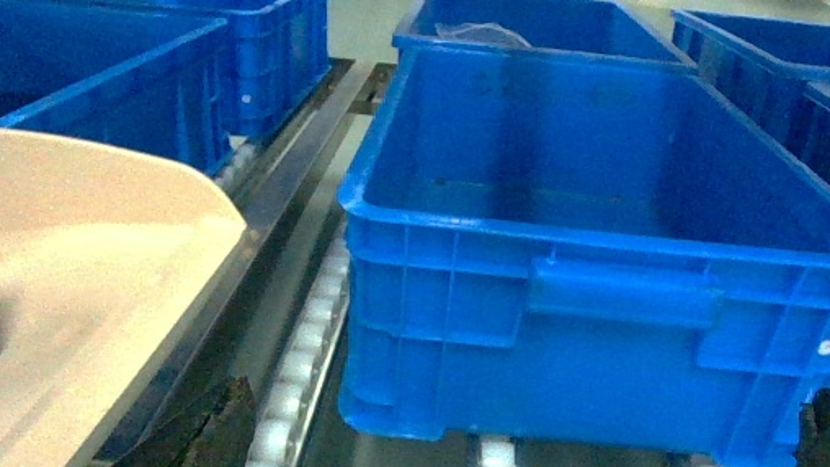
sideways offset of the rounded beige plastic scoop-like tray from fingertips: 17.8 centimeters to the left.
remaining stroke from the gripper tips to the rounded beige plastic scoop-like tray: 17.3 centimeters.
